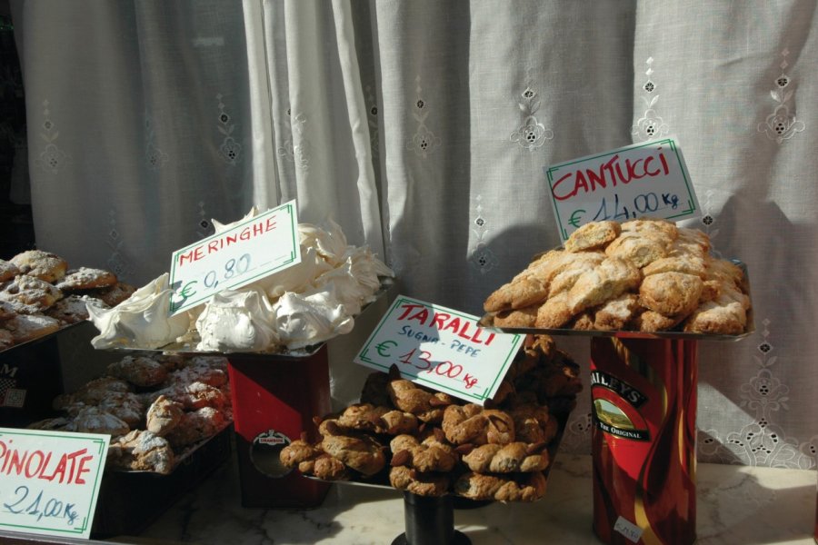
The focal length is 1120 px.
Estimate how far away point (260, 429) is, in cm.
107.4
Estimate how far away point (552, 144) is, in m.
1.148
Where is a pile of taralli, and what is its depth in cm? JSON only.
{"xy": [449, 433], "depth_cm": 95.8}
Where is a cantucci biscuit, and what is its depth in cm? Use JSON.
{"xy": [671, 292], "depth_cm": 90.9}
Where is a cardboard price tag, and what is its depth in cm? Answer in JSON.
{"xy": [440, 350], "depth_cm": 105.5}
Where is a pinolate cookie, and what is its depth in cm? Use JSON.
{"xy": [85, 279], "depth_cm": 121.2}
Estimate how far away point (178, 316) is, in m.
1.082
